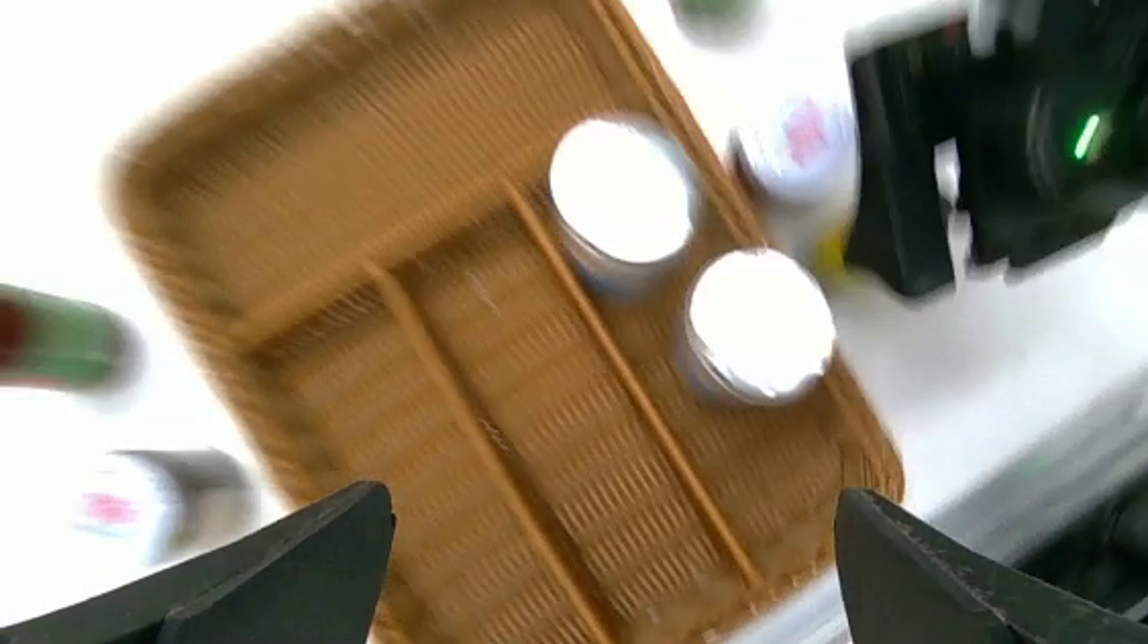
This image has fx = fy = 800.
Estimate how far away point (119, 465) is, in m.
0.385
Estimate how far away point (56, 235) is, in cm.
47.4
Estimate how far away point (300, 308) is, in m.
0.424
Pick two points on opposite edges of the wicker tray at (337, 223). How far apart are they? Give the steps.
Real size ≈ 29.2 cm
Edge pixels: (280, 482), (738, 196)
Size in the image = √((738 − 280)² + (482 − 196)²) = 540 px
